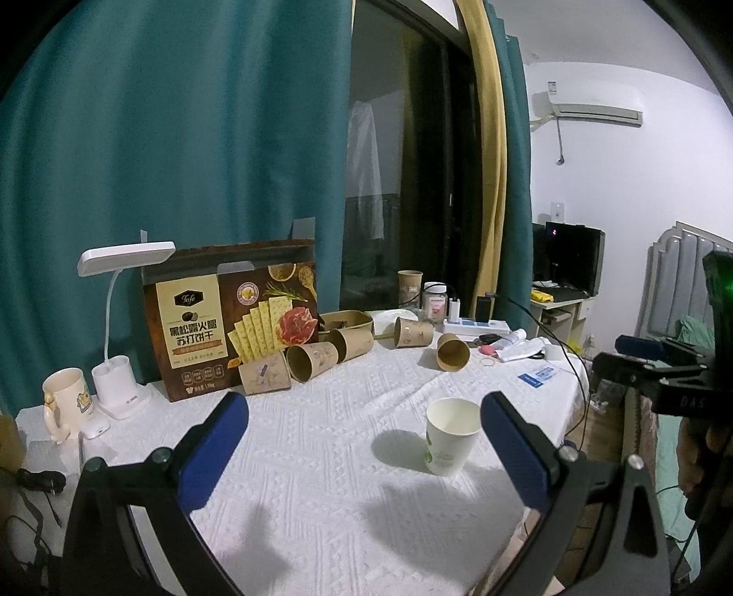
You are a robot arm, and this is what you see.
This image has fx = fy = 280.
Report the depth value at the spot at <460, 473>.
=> Roughly 11.9 inches.
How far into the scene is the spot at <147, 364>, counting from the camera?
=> Roughly 18.4 inches.
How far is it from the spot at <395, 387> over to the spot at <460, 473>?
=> Roughly 8.9 inches.
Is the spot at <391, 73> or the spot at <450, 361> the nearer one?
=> The spot at <450, 361>.
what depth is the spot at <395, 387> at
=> Roughly 20.0 inches.
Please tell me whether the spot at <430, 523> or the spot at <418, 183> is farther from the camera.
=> The spot at <418, 183>.
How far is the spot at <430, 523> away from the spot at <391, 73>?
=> Roughly 74.1 inches.
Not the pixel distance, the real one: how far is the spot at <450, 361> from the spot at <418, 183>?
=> Roughly 41.3 inches.
